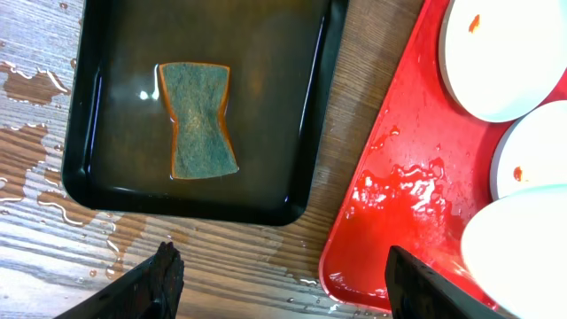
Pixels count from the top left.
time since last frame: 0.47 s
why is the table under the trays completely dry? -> it isn't, there are wet puddles on it
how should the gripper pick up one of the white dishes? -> grip it gently by the rim and keep it level, since it could be wet and slippery.
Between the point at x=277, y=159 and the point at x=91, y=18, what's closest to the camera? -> The point at x=91, y=18
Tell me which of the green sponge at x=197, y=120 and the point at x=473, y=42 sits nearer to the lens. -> The green sponge at x=197, y=120
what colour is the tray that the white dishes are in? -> red
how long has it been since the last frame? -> 0.47 s
